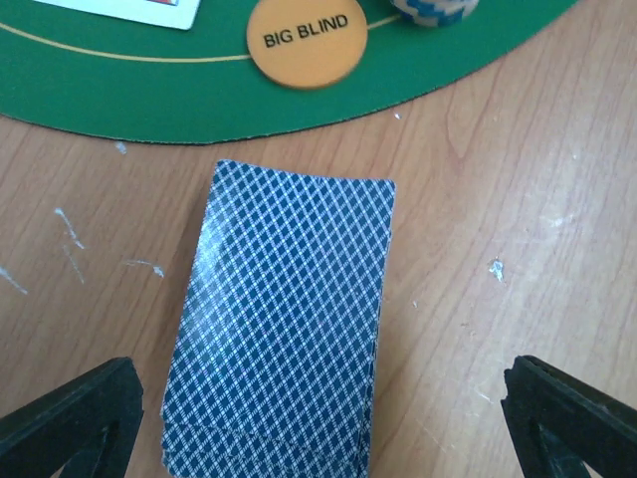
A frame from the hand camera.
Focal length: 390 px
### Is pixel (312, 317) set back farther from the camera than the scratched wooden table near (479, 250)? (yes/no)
No.

